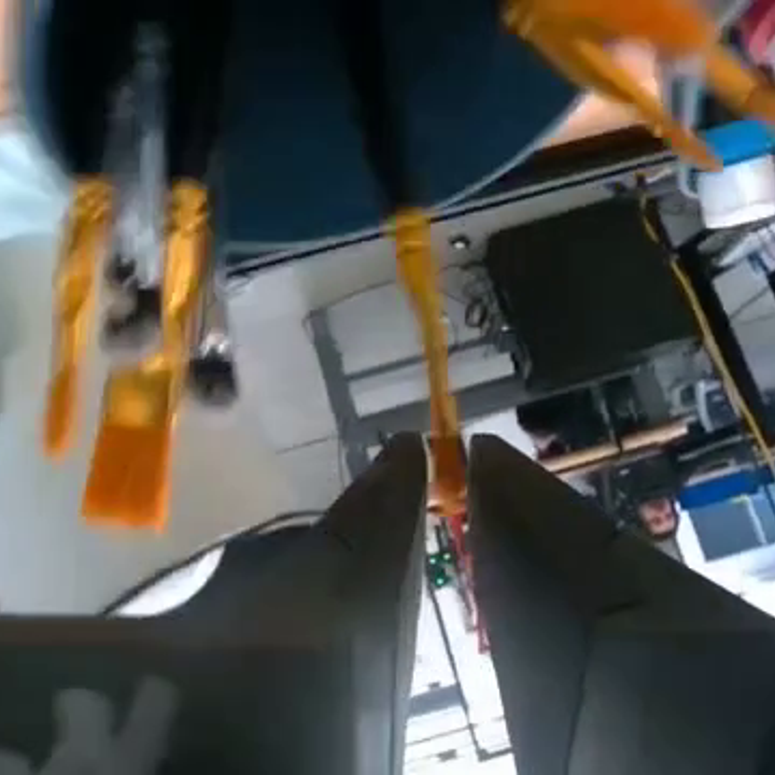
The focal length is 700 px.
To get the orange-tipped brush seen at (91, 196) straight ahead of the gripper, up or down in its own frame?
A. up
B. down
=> A. up
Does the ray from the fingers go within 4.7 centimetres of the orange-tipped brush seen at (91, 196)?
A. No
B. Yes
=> A. No
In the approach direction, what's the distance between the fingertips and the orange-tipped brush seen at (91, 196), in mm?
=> 9 millimetres
